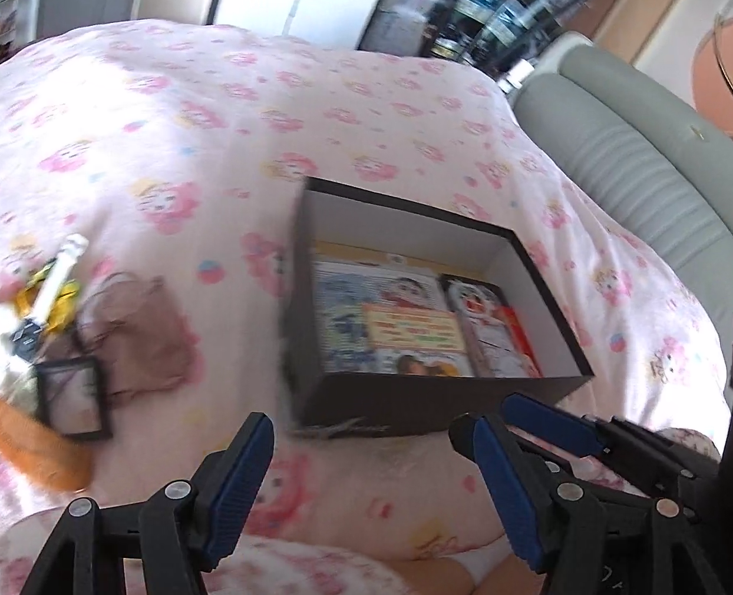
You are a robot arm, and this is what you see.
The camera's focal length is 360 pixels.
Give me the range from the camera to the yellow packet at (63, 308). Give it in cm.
25.3 centimetres
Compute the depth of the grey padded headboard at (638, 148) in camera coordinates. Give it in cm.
79.1 centimetres
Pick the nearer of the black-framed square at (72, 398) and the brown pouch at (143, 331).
the black-framed square
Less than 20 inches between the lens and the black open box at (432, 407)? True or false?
true
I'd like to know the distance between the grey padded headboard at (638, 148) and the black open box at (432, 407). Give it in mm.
1061 millimetres
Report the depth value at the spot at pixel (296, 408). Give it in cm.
27.6 centimetres
